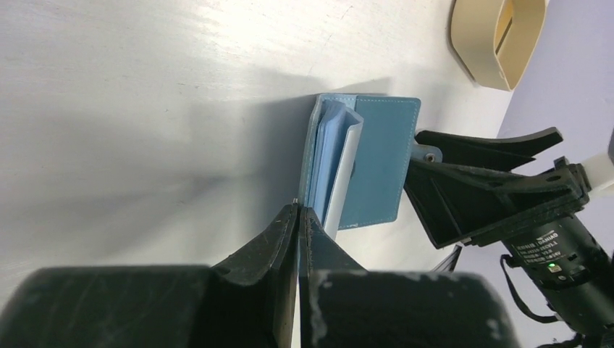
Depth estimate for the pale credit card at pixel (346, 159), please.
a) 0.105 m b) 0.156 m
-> b)
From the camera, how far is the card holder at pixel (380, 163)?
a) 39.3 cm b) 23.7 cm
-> b)
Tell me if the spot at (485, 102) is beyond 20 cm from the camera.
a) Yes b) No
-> a)
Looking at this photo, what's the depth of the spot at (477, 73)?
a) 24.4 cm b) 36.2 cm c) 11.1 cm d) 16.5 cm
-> b)
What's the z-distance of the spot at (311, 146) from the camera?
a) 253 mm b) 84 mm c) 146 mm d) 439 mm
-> c)
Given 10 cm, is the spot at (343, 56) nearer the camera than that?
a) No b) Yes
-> a)
